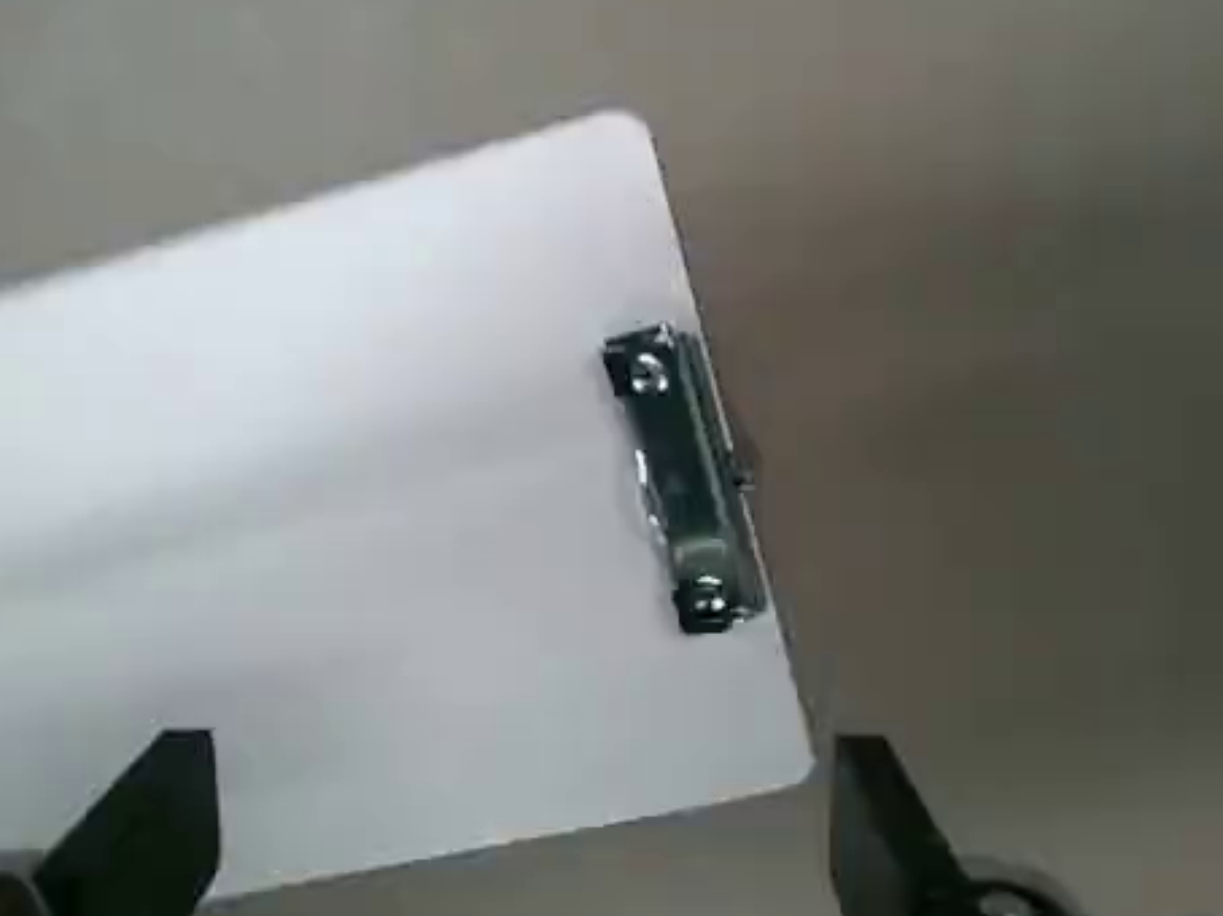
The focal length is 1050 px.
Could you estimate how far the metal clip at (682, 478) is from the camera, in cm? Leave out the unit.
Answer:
30.8
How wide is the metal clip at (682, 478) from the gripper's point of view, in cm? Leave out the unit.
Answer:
2.9
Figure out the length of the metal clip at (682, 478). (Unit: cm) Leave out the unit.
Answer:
9.6
